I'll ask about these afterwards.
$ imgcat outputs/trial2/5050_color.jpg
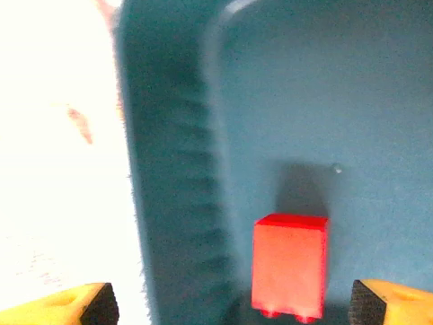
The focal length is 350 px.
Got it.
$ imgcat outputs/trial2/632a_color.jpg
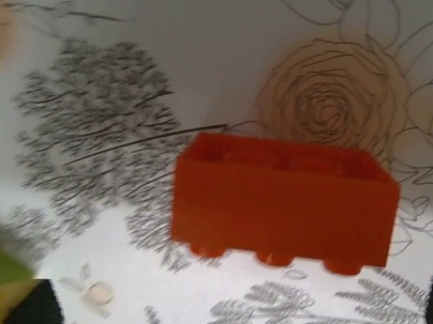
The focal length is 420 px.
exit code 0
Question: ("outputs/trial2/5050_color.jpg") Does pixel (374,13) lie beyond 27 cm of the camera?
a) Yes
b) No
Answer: b)

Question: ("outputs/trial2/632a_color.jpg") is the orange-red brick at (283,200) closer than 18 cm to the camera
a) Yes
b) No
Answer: a)

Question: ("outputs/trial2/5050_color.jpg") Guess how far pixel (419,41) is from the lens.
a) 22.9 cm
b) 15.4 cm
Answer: b)

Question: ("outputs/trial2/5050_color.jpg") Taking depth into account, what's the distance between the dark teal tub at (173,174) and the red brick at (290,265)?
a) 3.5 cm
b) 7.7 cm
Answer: b)

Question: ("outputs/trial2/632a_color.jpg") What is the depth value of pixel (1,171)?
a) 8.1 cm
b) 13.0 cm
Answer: b)

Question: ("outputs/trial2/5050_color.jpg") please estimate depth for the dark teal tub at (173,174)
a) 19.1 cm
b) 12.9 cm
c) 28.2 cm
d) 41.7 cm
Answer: a)

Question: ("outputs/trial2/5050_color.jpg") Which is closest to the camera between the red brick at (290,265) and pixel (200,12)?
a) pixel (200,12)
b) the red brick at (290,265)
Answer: b)

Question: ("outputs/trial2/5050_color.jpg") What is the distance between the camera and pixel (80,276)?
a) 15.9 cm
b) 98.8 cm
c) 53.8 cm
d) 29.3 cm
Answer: d)

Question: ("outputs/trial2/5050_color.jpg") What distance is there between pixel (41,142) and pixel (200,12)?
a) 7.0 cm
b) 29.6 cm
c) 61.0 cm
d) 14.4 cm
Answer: d)

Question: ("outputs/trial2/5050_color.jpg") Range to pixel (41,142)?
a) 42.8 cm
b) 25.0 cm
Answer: b)

